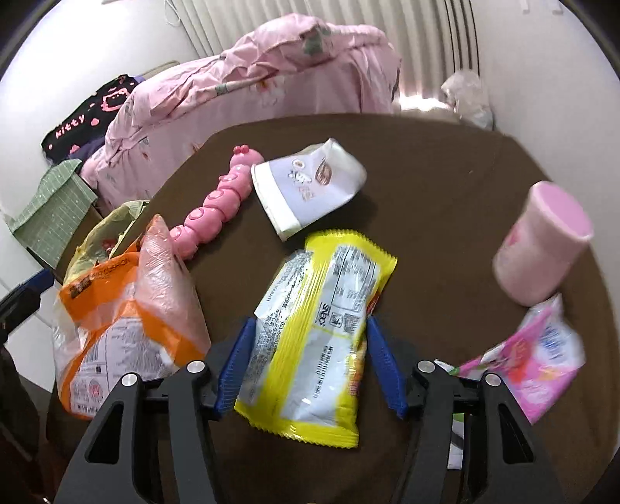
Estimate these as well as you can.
The spot at x=300, y=206 and the spot at x=268, y=138 differ in depth, and the closer of them is the spot at x=300, y=206.
Comparing how far the spot at x=151, y=135 and the spot at x=264, y=149 are from the camera, the farther is the spot at x=151, y=135.
The spot at x=465, y=220 appears at a camera distance of sixteen centimetres.
